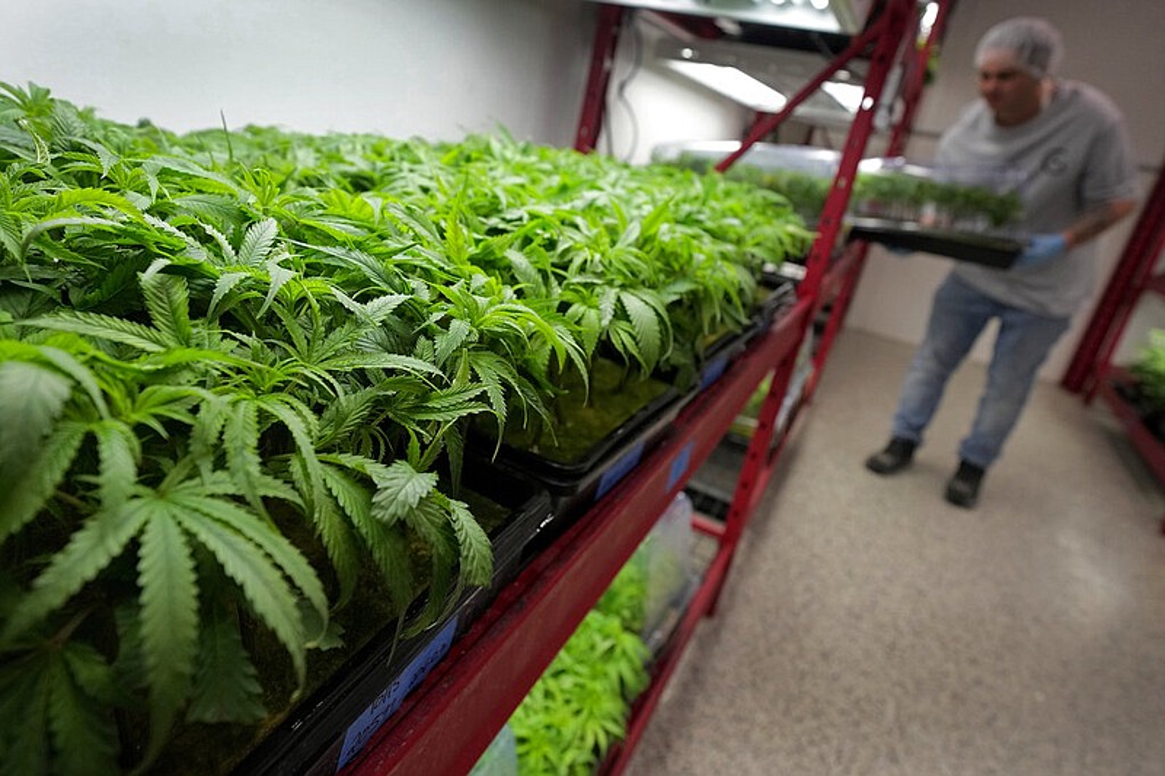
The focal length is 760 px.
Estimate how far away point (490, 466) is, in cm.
83.0
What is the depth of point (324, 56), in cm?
148.9
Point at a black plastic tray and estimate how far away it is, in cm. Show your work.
Location: (594, 463)
Edges: (546, 488), (682, 404)
Size in pixels = sqrt((682 - 546)^2 + (488 - 404)^2) = 160 px
Physical size: about 18.8 cm
Distance = focal length * physical size / size in pixels = 760 * 18.8 / 160 = 89.3 cm
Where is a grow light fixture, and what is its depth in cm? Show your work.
Location: (765, 77)
Edges: (654, 50), (861, 101)
Size in pixels = sqrt((861 - 654)^2 + (101 - 50)^2) = 213 px
Physical size: about 65.2 cm
Distance = focal length * physical size / size in pixels = 760 * 65.2 / 213 = 232.6 cm
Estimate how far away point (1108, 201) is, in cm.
234.6
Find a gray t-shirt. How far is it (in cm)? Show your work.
Location: (1050, 187)
Edges: (1033, 312), (1062, 82)
Size in pixels = sqrt((1062 - 1033)^2 + (312 - 82)^2) = 232 px
Physical size: about 74.5 cm
Distance = focal length * physical size / size in pixels = 760 * 74.5 / 232 = 244.1 cm
